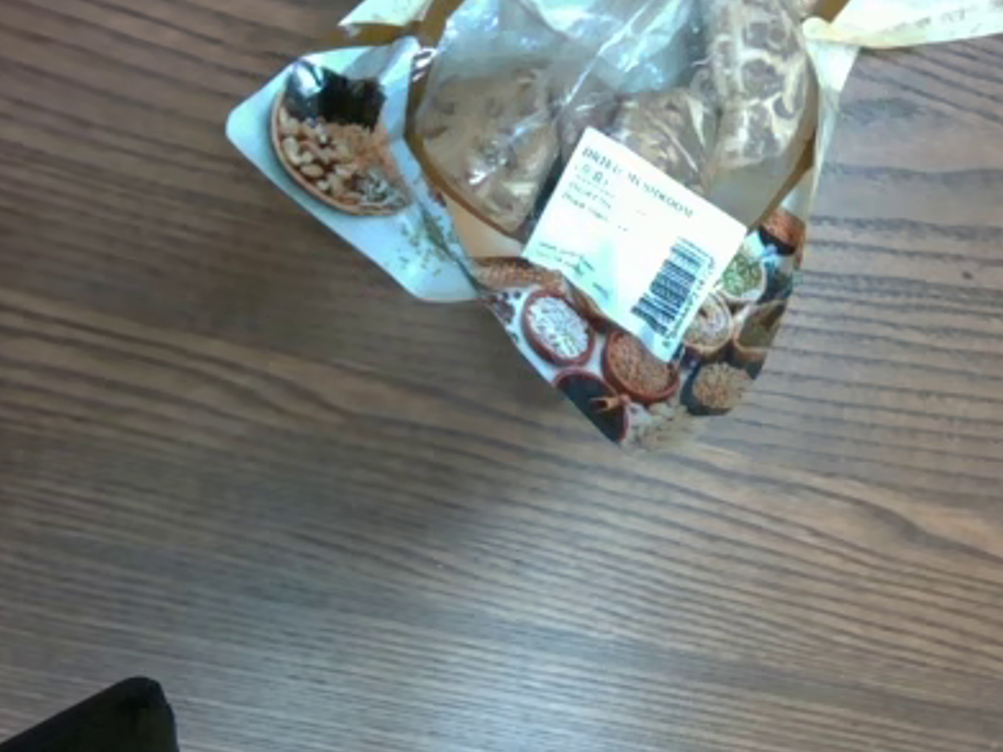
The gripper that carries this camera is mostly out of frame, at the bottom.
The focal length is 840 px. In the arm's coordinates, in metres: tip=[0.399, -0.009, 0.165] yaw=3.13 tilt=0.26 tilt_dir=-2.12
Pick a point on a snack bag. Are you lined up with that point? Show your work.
Snack bag: pixel (550, 132)
Where the gripper would land: (525, 411)
Offset right in the picture ~ 0.004 m
Offset up in the picture ~ 0.079 m
Picture right, in the arm's axes = (cos(yaw), sin(yaw)) = (cos(3.13), sin(3.13)) = (-1.000, 0.012)
Picture up, in the arm's axes = (-sin(yaw), cos(yaw)) = (-0.012, -1.000)
Move = offset right * picture right + offset up * picture up = 0.004 * (-1.000, 0.012) + 0.079 * (-0.012, -1.000) = (-0.005, -0.079) m
Goal = tip + move = (0.399, -0.009) + (-0.005, -0.079) = (0.394, -0.088) m
Length of the move = sqrt((-0.005)**2 + (-0.079)**2) = 0.079 m
Lined up (within 0.02 m)? 0.079 >= 0.02, so no
